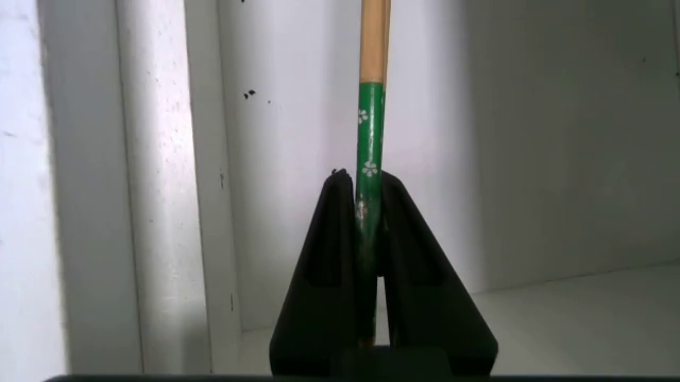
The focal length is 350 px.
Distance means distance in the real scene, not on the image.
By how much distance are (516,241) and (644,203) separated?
0.128 metres

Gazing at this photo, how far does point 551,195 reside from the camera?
11.30 inches

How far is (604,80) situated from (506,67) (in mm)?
91

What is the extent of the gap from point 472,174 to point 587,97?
0.127 m

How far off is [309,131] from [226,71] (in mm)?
72

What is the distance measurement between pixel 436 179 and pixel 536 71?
0.426 ft

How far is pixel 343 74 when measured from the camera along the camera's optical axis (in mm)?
262

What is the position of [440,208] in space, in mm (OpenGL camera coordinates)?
(82, -15, -273)

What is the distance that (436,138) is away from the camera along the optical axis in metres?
0.274

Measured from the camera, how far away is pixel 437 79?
0.907 feet

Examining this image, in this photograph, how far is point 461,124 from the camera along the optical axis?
279 mm

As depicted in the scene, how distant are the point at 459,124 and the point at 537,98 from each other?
0.075 meters

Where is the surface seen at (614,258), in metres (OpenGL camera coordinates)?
(0.240, -0.059, -0.294)

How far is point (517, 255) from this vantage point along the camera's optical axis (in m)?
0.281

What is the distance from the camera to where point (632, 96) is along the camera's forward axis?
0.299 metres

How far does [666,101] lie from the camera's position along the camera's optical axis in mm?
304

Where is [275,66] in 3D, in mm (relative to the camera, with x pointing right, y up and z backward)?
(-44, 91, -253)

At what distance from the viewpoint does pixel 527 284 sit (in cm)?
27.7
